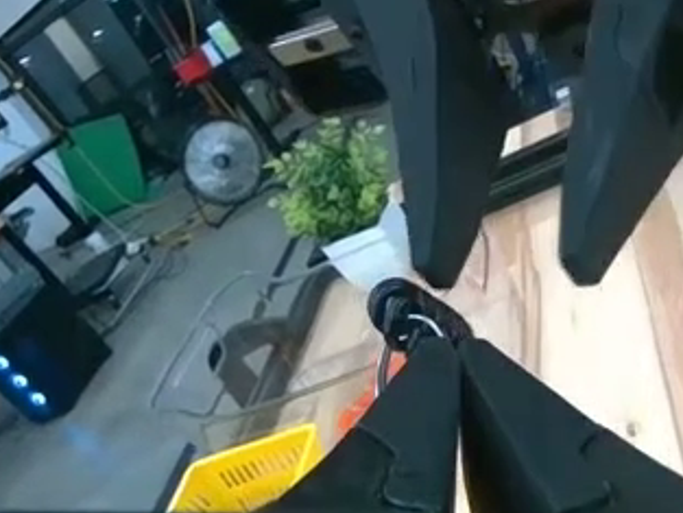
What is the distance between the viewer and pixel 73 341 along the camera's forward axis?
3942mm

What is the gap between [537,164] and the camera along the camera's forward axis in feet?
2.296

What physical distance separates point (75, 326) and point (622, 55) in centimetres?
416.0

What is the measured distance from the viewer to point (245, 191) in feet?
16.071

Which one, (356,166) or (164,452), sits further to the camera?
(164,452)

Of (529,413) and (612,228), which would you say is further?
(612,228)

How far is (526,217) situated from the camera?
66.5cm

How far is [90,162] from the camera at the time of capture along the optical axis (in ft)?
17.157

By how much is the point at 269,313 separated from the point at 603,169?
59.9cm

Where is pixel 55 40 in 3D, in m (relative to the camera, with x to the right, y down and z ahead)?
(-1.967, -1.498, 5.022)

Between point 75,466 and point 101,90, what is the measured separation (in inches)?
115.93

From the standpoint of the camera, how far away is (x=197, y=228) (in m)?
5.133

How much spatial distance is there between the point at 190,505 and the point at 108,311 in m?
4.306

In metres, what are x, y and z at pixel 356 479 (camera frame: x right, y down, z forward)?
(0.002, 0.020, 0.064)

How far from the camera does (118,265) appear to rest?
4.908 meters

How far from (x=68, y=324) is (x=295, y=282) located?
350.2 cm

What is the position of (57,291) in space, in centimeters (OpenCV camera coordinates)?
(-154.2, 19.0, 398.9)

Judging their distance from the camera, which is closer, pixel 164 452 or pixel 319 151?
pixel 319 151

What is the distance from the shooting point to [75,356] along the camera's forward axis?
3922 millimetres

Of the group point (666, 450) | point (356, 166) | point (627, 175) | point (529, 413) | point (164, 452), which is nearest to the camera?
point (529, 413)

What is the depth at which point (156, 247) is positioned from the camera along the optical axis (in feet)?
17.065

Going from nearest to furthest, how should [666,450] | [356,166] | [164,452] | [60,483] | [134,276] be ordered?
[666,450]
[356,166]
[164,452]
[60,483]
[134,276]

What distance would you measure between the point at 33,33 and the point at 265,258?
2.547 m
